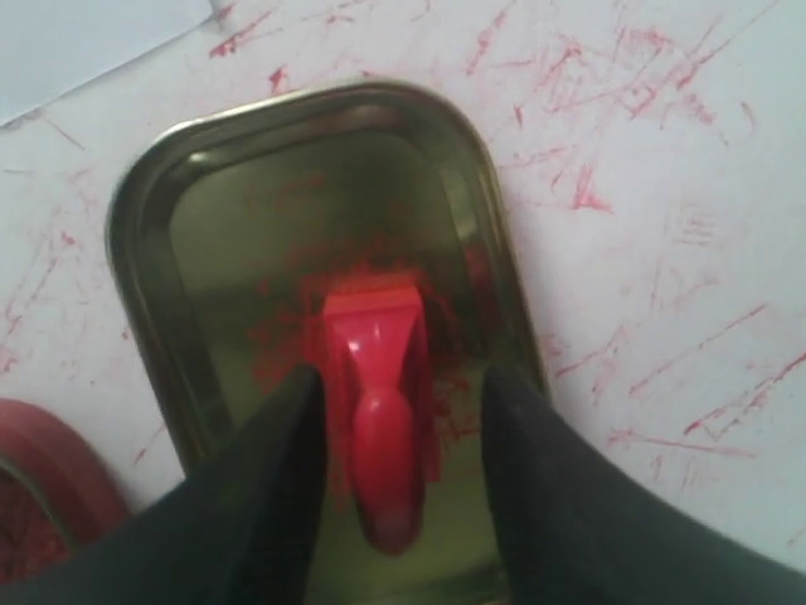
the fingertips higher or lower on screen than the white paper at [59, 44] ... lower
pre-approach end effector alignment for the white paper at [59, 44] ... 72 mm to the left, then 72 mm up
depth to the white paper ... 134 mm
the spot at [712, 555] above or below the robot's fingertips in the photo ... below
